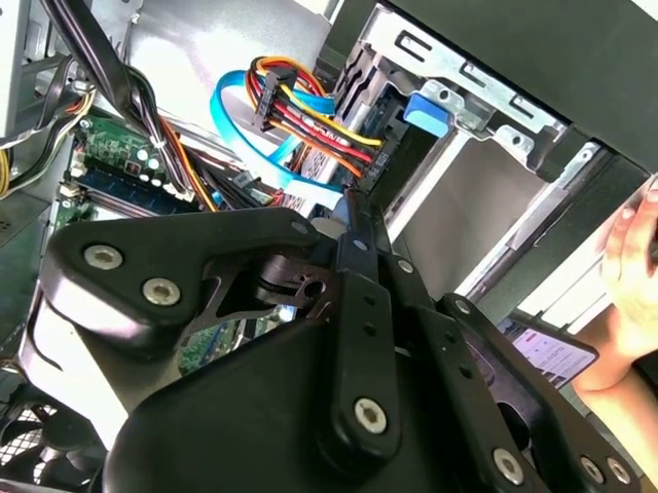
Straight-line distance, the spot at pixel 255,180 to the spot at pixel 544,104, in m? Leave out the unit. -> 0.186
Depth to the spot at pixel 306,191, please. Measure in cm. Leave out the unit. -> 17.2
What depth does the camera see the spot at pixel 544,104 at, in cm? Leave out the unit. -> 14.0
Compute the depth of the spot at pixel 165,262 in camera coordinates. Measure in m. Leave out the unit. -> 0.079
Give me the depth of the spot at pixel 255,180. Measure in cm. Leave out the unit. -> 27.8
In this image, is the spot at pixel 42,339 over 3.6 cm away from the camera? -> Yep
